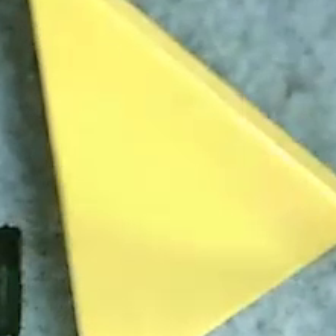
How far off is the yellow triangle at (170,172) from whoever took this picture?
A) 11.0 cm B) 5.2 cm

A

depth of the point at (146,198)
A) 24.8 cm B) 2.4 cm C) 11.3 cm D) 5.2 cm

C

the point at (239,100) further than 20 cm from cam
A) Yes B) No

B

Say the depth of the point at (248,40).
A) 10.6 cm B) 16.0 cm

A

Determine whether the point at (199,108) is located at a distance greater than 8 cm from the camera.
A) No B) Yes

B

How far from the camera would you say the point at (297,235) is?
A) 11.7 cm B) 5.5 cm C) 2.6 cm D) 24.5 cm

A

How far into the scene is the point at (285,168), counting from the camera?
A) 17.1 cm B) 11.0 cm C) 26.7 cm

B

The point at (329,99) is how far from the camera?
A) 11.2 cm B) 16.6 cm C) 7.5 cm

A

